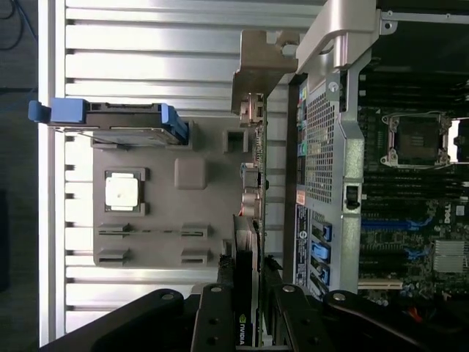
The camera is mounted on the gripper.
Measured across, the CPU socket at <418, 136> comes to 3.2 inches.
